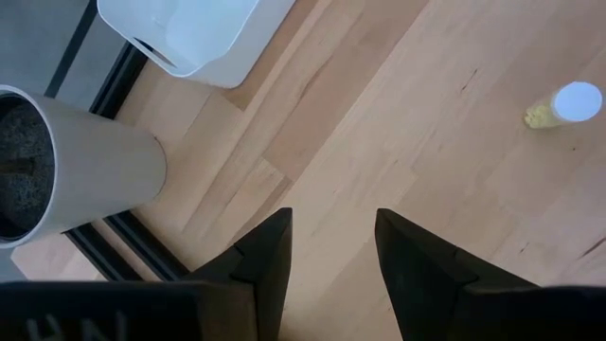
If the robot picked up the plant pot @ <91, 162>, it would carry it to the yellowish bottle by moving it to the right in the frame.
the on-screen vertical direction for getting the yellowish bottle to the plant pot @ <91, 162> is down
